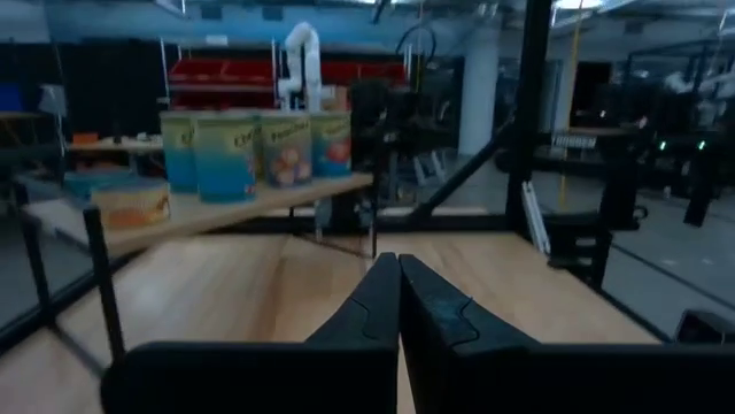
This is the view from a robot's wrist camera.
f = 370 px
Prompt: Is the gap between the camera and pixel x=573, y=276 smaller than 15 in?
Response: no

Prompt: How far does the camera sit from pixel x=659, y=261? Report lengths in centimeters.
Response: 259.2 cm or so.

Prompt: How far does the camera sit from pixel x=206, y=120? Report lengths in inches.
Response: It's 15.7 in away.

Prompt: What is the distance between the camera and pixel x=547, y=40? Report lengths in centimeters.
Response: Its depth is about 68.1 cm.

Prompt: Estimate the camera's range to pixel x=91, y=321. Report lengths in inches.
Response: Somewhere near 17.7 in.

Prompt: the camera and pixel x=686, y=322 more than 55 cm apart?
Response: no

